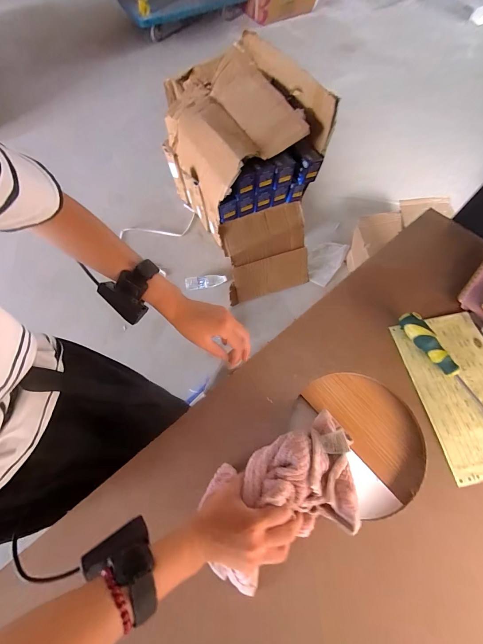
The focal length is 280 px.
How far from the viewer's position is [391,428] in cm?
42.7

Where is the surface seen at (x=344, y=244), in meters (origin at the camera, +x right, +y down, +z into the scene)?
(0.555, -0.419, 1.521)

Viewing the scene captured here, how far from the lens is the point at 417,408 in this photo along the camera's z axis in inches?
16.75

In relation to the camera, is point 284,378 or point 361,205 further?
point 361,205

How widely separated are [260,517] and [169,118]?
1.550 m

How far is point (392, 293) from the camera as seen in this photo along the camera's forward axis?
498 millimetres

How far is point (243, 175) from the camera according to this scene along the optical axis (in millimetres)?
1082

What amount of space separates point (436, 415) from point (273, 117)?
1.219 meters

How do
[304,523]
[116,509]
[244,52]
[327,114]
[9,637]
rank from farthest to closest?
[244,52]
[327,114]
[116,509]
[304,523]
[9,637]

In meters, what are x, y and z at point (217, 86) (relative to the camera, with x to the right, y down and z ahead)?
(-0.104, -1.033, 1.230)

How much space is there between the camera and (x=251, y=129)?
1.245 metres

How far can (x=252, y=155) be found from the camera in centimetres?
106.7

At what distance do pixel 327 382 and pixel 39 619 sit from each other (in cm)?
40.7

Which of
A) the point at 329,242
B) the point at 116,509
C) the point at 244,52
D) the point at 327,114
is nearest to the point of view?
the point at 116,509

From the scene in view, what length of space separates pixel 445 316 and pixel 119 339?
1.349 meters

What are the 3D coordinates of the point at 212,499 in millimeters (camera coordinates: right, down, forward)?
(-35, 219, 346)

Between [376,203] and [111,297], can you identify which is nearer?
[111,297]

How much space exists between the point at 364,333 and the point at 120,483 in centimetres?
44.8

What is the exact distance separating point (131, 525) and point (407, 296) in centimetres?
53.6

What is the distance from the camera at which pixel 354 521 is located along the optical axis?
0.333 m

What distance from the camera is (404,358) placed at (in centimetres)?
45.6

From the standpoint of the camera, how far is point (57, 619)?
0.238 metres

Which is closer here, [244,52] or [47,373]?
[47,373]
